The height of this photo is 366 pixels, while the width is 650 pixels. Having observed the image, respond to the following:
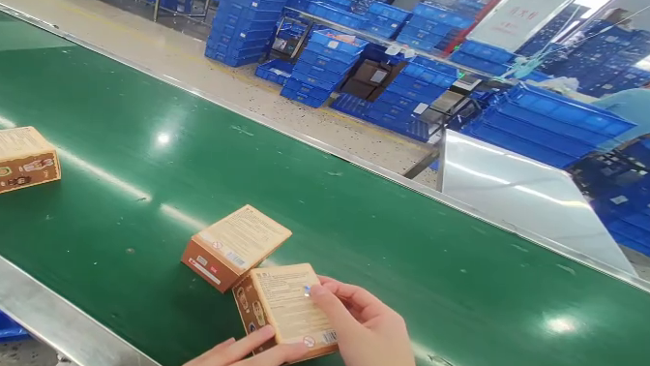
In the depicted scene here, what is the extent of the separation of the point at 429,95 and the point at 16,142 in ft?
10.876

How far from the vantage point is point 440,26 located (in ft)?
11.831

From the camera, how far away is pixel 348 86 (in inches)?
144.52

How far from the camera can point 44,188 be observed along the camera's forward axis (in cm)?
32.1

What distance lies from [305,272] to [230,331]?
0.119m

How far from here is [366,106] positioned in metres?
3.318

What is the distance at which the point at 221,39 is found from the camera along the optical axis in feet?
9.106

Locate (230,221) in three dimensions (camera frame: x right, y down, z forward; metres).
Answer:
(-0.108, 0.060, 0.338)

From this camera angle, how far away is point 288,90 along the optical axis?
287.2 centimetres

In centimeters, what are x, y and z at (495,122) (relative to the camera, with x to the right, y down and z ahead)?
(113.7, -56.6, 266.6)

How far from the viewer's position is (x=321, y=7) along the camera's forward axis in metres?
3.125

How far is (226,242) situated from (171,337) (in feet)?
0.439

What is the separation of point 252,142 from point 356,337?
507mm

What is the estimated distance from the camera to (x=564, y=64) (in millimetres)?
10232

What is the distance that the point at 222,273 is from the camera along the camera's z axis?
302 mm

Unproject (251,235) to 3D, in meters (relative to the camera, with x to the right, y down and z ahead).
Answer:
(-0.082, 0.078, 0.335)

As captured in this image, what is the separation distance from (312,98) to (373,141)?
754 mm
